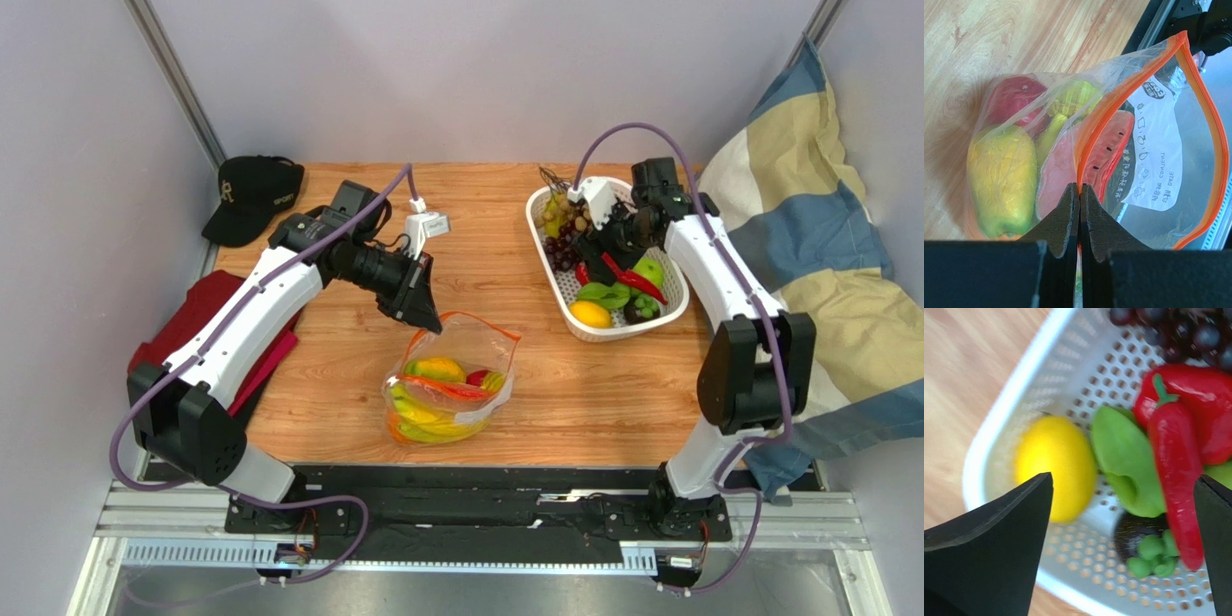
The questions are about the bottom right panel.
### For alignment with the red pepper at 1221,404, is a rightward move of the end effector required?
Yep.

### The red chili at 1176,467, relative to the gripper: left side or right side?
Right.

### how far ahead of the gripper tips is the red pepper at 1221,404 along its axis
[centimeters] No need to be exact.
7 centimeters.

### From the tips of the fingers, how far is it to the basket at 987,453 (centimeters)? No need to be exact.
10 centimeters.

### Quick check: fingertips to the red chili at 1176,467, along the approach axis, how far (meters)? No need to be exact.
0.03 meters.

